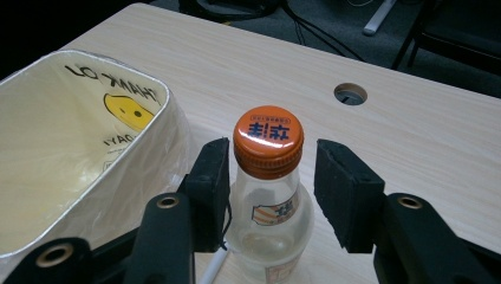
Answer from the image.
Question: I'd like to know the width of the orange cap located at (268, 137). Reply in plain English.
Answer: Roughly 0.9 inches.

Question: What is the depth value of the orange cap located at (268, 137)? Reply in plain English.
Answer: About 3.5 inches.

